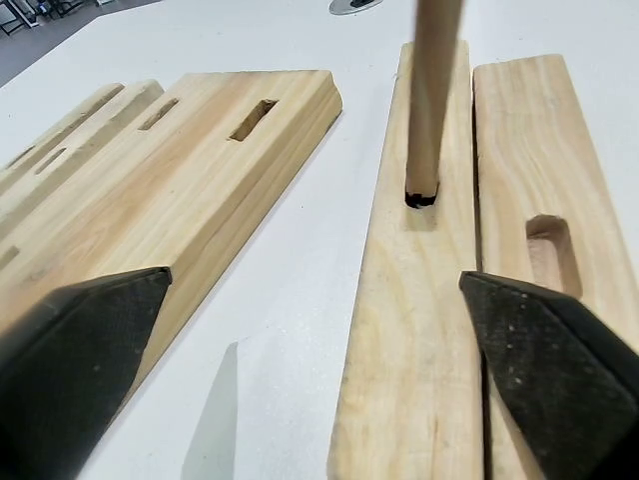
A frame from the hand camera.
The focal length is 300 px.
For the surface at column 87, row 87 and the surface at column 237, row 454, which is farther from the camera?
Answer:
surface at column 87, row 87
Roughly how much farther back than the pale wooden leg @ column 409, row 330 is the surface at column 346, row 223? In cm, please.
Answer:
4.8
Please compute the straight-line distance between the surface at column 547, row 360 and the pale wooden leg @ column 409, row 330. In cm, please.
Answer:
3.5
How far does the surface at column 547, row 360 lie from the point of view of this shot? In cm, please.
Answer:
6.2
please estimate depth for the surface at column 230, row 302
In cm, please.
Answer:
13.3
